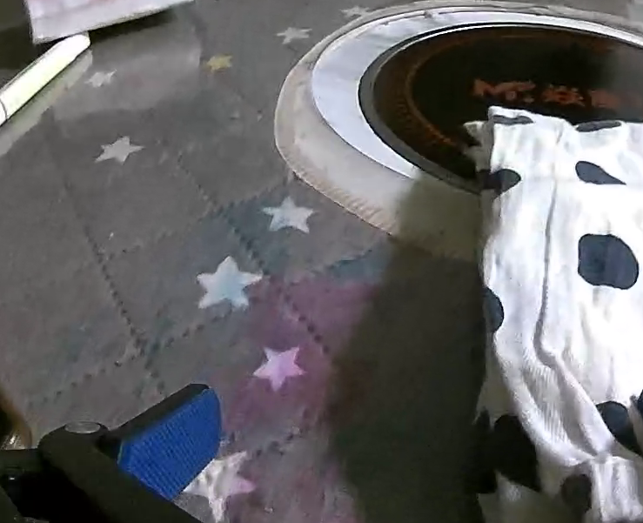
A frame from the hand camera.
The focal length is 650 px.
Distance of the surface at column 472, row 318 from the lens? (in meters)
0.212 m
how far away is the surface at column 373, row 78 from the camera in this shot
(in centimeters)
36.5 cm
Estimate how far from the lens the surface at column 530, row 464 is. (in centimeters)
13.4 cm
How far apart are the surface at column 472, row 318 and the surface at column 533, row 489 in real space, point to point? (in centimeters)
8.5 cm
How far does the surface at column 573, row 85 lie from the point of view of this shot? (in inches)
13.9 in
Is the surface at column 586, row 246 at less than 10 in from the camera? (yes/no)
yes
